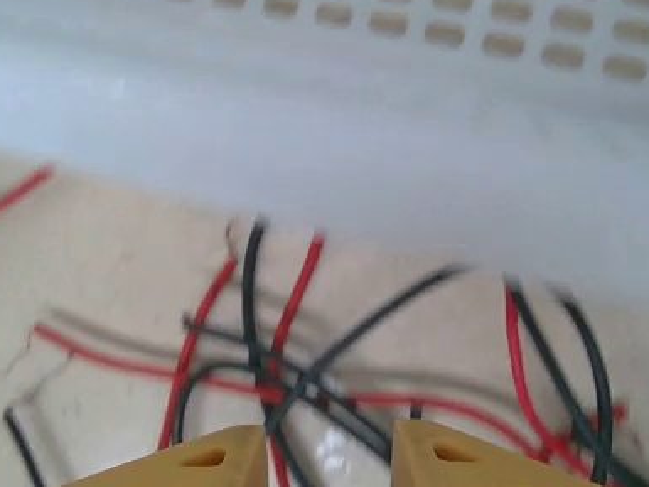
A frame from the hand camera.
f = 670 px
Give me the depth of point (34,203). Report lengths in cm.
21.2 cm
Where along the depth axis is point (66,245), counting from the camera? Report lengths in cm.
21.0 cm
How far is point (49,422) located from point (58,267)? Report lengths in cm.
4.9 cm
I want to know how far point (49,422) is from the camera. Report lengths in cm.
21.2 cm
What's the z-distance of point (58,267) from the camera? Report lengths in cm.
21.1 cm
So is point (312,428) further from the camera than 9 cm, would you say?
yep
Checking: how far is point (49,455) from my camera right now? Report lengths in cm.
21.3 cm
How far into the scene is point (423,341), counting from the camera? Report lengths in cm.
18.7 cm
